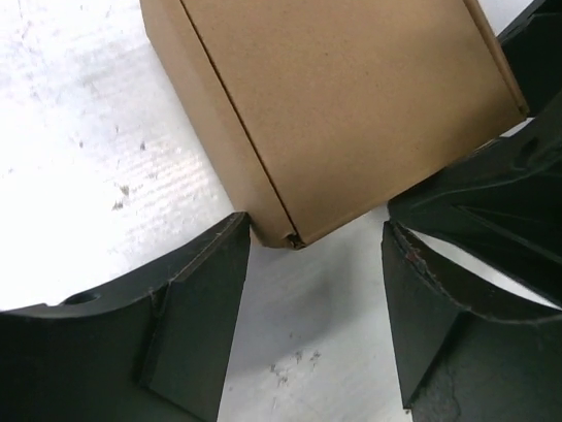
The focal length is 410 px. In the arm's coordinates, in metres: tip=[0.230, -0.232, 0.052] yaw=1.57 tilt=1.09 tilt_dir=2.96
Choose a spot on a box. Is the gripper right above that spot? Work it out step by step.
Box: pixel (333, 60)
Where the gripper would land: (314, 225)
Error right in the image ≈ -0.002 m
Error up in the image ≈ 0.052 m
Image right, in the arm's axes = (cos(yaw), sin(yaw)) = (cos(1.57), sin(1.57)) = (0.001, 1.000)
Image up, in the arm's axes = (-sin(yaw), cos(yaw)) = (-1.000, 0.001)
Move = error right × image right + error up × image up = -0.002 × (0.001, 1.000) + 0.052 × (-1.000, 0.001) = (-0.052, -0.002) m
Goal = tip + move = (0.230, -0.232) + (-0.052, -0.002) = (0.178, -0.234) m
Distance to move = √((-0.052)² + (-0.002)²) = 0.052 m
Lined up (within 0.02 m)? 0.052 ≥ 0.02, so no
